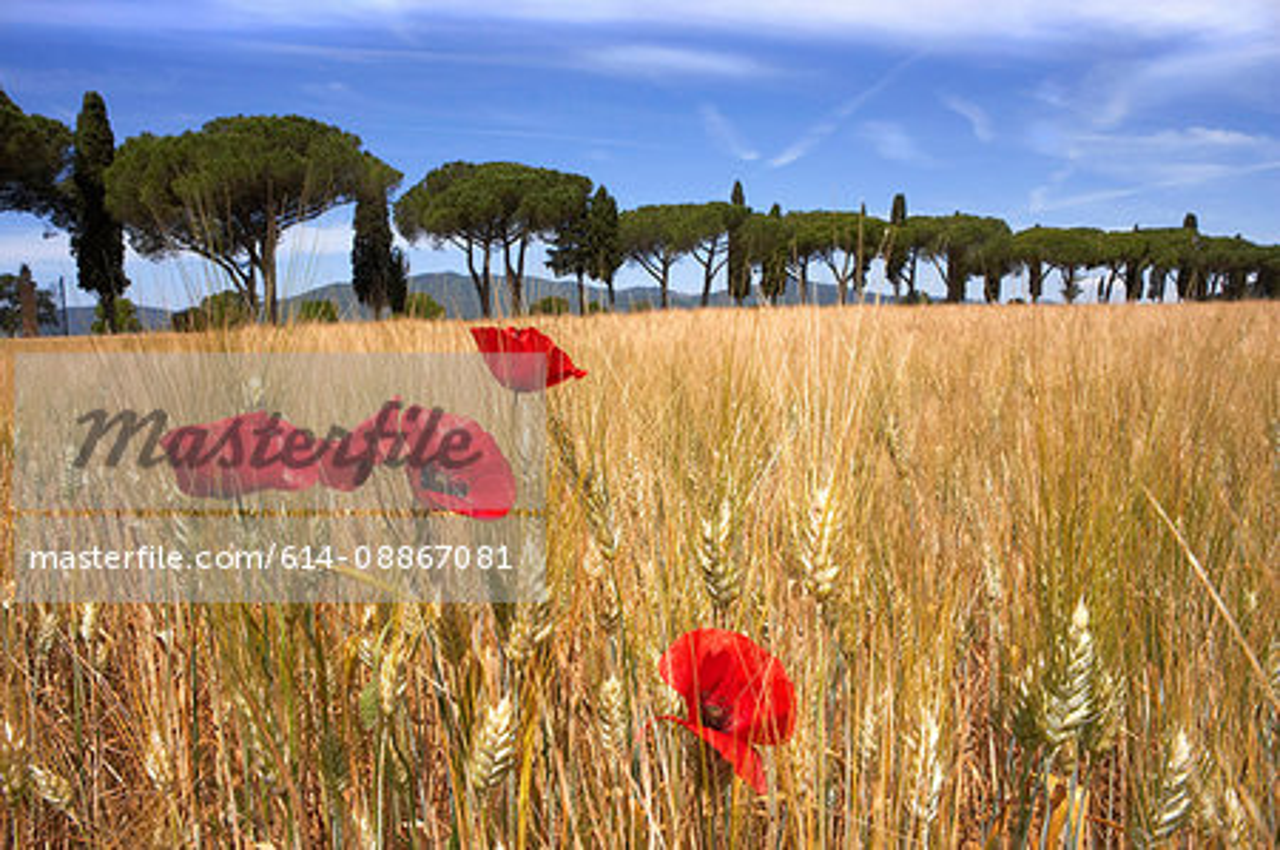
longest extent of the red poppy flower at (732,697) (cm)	8
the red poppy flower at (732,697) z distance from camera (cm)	41
